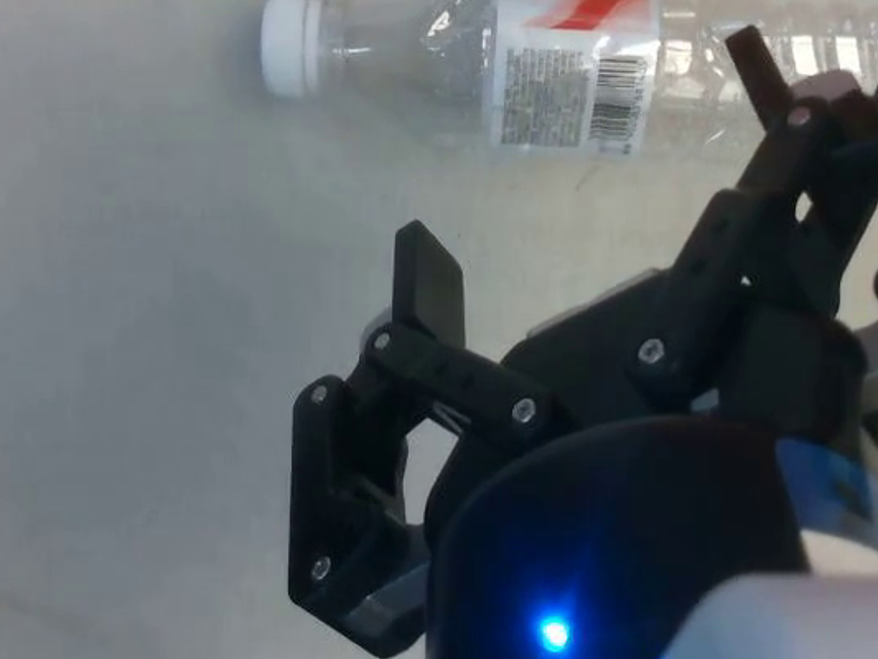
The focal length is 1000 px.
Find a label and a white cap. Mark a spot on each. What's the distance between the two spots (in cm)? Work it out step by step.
Label: at (577, 43), depth ≈ 29.8 cm
White cap: at (287, 27), depth ≈ 31.5 cm
Offset in the image plane ≈ 8.9 cm
Depth offset = 31.5 − 29.8 = 1.7 cm
Straight-line distance = √(offset in the image plane² + depth offset²) = √(8.9² + 1.7²) = 9.1 cm
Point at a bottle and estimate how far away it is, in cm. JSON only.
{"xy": [508, 55], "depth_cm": 30.0}
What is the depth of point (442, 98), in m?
0.317
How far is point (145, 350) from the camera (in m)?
0.435
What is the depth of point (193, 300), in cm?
42.1
